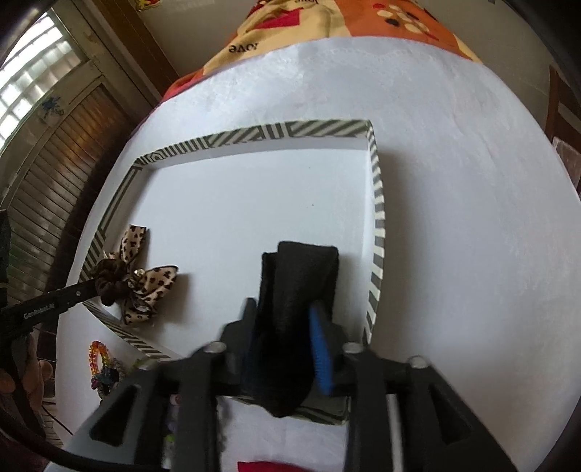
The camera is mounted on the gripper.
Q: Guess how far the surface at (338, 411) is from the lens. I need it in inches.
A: 4.1 inches
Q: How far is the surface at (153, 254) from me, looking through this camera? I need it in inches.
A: 8.5 inches
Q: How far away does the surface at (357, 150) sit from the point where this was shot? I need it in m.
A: 0.195 metres
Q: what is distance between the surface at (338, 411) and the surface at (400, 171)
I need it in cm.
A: 19.7 centimetres
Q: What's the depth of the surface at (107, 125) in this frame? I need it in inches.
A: 15.6 inches
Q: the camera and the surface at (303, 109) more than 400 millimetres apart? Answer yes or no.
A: No
